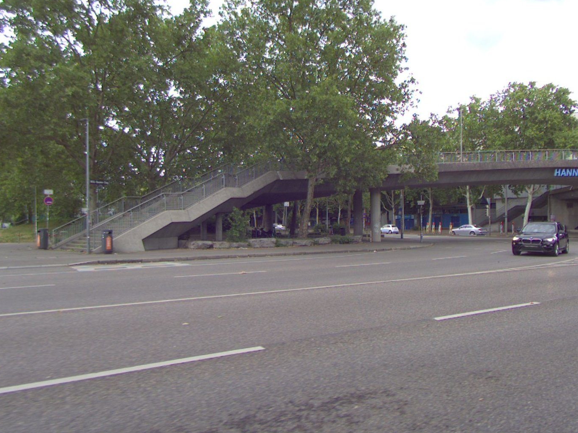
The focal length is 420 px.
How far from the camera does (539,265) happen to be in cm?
1416

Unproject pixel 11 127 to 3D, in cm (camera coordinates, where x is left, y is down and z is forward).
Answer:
(1401, -433, 2032)

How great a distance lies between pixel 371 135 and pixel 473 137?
43.8m

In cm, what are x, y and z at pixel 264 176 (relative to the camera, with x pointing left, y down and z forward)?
(166, -252, 2754)

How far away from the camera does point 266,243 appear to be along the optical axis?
24.9 metres

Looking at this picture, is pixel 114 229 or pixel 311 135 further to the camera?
pixel 311 135

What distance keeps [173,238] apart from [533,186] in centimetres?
5493

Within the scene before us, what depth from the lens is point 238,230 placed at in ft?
80.9

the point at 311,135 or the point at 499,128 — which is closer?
the point at 311,135

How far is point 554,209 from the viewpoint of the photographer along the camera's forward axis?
6516 centimetres

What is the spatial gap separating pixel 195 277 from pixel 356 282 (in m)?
4.00

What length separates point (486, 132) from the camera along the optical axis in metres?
61.3

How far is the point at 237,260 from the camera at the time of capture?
1560cm

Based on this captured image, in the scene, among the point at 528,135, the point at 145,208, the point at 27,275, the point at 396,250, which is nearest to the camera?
the point at 27,275

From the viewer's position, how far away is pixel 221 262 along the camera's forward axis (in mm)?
14844

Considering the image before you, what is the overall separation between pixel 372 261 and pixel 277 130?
30.5 feet

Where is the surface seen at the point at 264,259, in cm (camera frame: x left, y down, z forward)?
(95, 158, 1582)

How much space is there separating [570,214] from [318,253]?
195 feet

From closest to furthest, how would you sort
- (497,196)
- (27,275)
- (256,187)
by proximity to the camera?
(27,275), (256,187), (497,196)

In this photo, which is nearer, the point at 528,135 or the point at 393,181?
the point at 393,181

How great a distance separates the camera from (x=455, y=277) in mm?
10814

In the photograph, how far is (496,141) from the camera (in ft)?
195

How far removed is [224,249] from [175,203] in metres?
6.36
